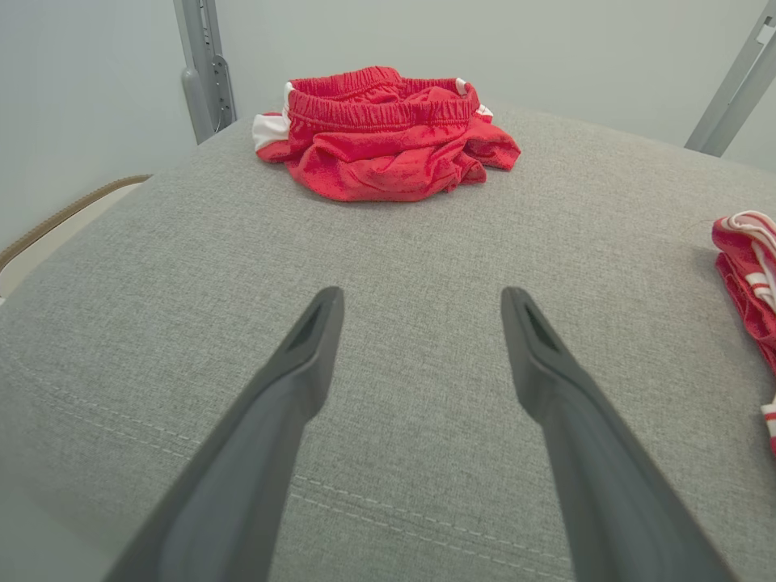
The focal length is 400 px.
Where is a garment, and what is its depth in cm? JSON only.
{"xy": [379, 136], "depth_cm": 27.3}
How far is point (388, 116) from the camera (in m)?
0.28
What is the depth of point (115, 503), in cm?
19.5
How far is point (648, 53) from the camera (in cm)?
66.6
